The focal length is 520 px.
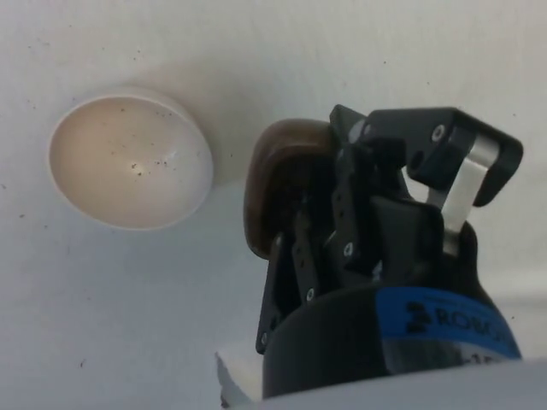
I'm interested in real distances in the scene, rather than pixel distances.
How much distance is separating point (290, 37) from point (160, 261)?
25.4 centimetres

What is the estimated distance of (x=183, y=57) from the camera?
0.395 m

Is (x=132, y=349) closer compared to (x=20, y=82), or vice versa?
(x=20, y=82)

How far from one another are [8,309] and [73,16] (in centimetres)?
32.0

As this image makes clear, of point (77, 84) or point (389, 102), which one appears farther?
point (389, 102)

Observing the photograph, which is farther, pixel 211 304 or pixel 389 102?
pixel 211 304

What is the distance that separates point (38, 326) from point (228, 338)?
0.204 meters

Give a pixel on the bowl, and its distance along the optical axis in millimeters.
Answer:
(131, 157), 438 millimeters

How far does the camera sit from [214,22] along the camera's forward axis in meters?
0.381

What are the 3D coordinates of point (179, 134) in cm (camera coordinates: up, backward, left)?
(6.6, -42.8, 7.9)

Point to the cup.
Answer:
(278, 183)

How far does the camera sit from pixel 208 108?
0.422 meters

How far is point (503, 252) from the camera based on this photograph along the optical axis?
552 mm

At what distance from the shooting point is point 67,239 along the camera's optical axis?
49.1 centimetres

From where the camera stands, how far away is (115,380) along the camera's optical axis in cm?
62.8

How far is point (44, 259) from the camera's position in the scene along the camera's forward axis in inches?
19.79

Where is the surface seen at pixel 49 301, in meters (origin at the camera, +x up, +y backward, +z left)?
(-0.090, -0.538, 0.232)

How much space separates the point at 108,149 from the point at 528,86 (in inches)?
13.83

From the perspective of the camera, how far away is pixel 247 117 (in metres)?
0.430
